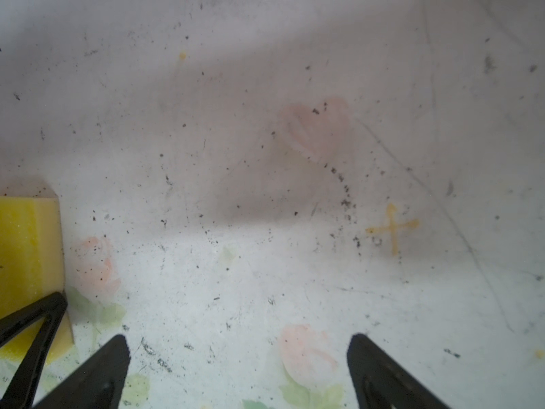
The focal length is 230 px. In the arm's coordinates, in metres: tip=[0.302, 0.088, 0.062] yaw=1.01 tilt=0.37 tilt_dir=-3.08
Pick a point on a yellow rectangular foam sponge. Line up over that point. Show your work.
Yellow rectangular foam sponge: pixel (5, 230)
Going straight down, the gripper lands at: (259, 284)
Error right in the image ≈ -0.170 m
Error up in the image ≈ 0.029 m
Image right, in the arm's axes = (cos(yaw), sin(yaw)) = (cos(1.01), sin(1.01)) = (0.532, 0.847)
Image up, in the arm's axes = (-sin(yaw), cos(yaw)) = (-0.847, 0.532)
Move = error right * image right + error up * image up = -0.170 * (0.532, 0.847) + 0.029 * (-0.847, 0.532) = (-0.115, -0.129) m
Goal = tip + move = (0.302, 0.088) + (-0.115, -0.129) = (0.187, -0.041) m
Distance to move = sqrt((-0.115)^2 + (-0.129)^2) = 0.173 m
Already lined up (within 0.02 m)? 0.173 >= 0.02, so no
